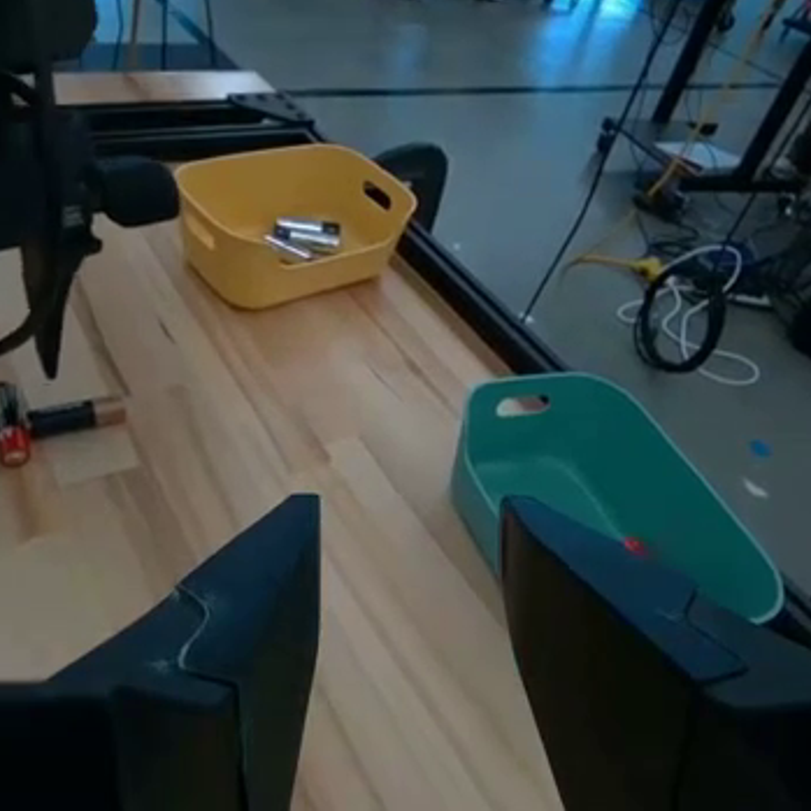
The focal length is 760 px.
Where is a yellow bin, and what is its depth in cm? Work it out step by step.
Pixel: (310, 182)
Endpoints: (184, 240), (414, 207)
Span in pixels = √((414 - 184)² + (240 - 207)²) = 232 px
Physical span ≈ 16.2 cm
Depth = focal length · physical span / span in pixels = 760 · 16.2 / 232 = 53.1 cm
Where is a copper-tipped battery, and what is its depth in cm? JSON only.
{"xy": [5, 400], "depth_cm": 37.9}
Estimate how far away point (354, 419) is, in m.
0.44
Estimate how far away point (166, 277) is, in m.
0.51
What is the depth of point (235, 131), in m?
0.66
